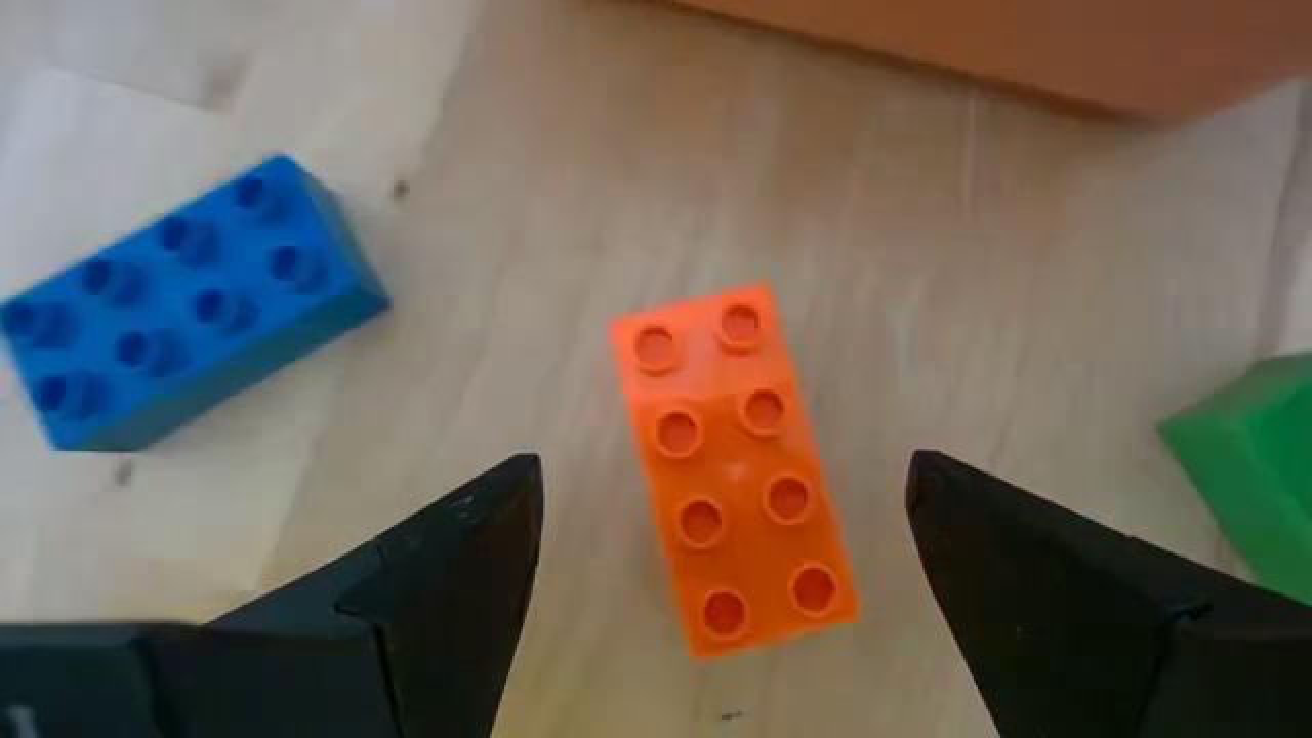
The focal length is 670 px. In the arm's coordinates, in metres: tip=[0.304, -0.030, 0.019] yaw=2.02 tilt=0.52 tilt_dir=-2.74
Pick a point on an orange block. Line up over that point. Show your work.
Orange block: at (732, 470)
Where the gripper would land: (718, 491)
Offset right in the image ≈ 0.003 m
Offset up in the image ≈ 0.004 m
Image right, in the arm's axes = (cos(yaw), sin(yaw)) = (cos(2.02), sin(2.02)) = (-0.434, 0.901)
Image up, in the arm's axes = (-sin(yaw), cos(yaw)) = (-0.901, -0.434)
Move = offset right × image right + offset up × image up = 0.003 × (-0.434, 0.901) + 0.004 × (-0.901, -0.434) = (-0.005, 0.001) m
Target = tip + move = (0.304, -0.030) + (-0.005, 0.001) = (0.299, -0.029) m
Distance to move = √((-0.005)² + 0.001²) = 0.005 m
Lined up already (within 0.02 m)? 0.005 < 0.02, so yes
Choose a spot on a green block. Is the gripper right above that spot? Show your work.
Green block: at (1247, 443)
Where the gripper would land: (718, 491)
Offset right in the image ≈ 0.099 m
Offset up in the image ≈ 0.009 m
Image right, in the arm's axes = (cos(yaw), sin(yaw)) = (cos(2.02), sin(2.02)) = (-0.434, 0.901)
Image up, in the arm's axes = (-sin(yaw), cos(yaw)) = (-0.901, -0.434)
Move = offset right × image right + offset up × image up = 0.099 × (-0.434, 0.901) + 0.009 × (-0.901, -0.434) = (-0.051, 0.085) m
Target = tip + move = (0.304, -0.030) + (-0.051, 0.085) = (0.253, 0.055) m
Distance to move = √((-0.051)² + 0.085²) = 0.099 m
Lined up (within 0.02 m)? 0.099 ≥ 0.02, so no
